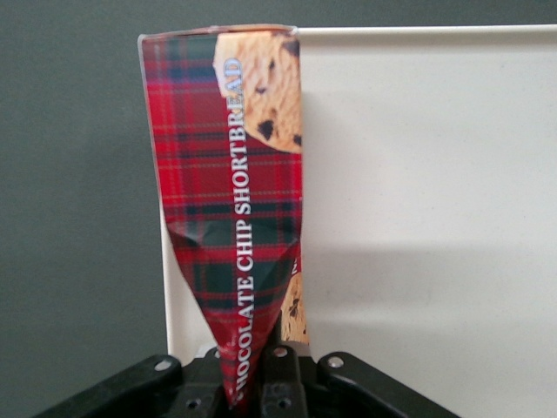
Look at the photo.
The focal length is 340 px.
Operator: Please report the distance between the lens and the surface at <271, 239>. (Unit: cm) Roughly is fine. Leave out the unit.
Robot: 10
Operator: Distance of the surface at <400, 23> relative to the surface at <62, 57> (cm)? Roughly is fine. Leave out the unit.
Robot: 18
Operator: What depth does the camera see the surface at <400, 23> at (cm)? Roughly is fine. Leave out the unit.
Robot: 18
